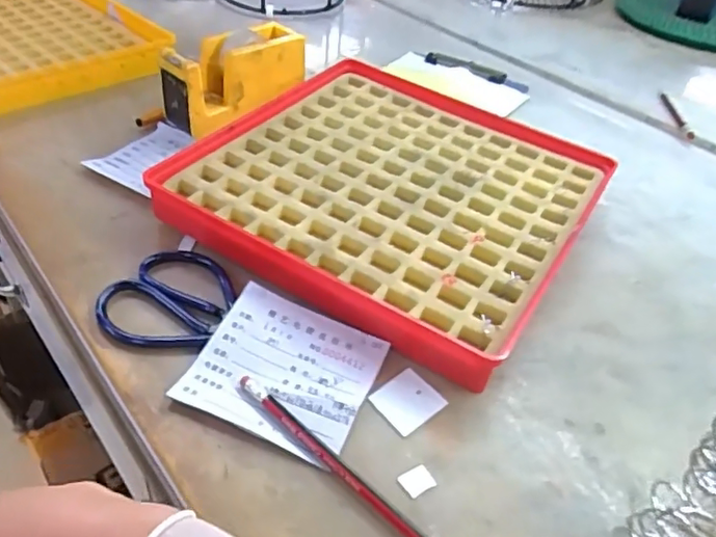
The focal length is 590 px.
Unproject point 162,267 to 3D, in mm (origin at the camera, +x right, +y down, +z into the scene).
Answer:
(-129, -1, 387)

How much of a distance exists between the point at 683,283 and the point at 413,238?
0.654ft

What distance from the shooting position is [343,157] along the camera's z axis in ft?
1.530

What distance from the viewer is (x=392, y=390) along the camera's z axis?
1.100 ft

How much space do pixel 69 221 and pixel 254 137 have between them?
152mm

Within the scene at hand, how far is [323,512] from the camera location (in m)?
0.279

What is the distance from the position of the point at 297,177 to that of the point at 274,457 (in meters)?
0.215

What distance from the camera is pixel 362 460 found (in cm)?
30.0

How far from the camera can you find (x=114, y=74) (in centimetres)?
55.4

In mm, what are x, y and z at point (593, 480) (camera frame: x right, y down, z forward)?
(121, 109, 309)

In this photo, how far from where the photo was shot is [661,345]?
385 mm

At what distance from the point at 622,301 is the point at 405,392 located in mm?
180

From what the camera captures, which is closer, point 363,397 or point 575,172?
point 363,397

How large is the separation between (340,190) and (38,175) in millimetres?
249

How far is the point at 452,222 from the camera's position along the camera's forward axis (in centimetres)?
42.3

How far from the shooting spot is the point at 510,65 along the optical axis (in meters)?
0.701

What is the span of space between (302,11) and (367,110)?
309 mm

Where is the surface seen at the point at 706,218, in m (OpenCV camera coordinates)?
(0.286, -0.041, 0.494)

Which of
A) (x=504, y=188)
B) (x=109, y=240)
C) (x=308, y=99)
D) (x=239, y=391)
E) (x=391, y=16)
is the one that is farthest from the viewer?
(x=391, y=16)

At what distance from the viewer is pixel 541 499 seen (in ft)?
0.972

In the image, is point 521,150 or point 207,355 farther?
point 521,150

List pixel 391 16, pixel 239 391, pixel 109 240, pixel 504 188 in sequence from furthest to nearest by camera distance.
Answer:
pixel 391 16 → pixel 504 188 → pixel 109 240 → pixel 239 391

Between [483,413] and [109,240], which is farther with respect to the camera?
[109,240]
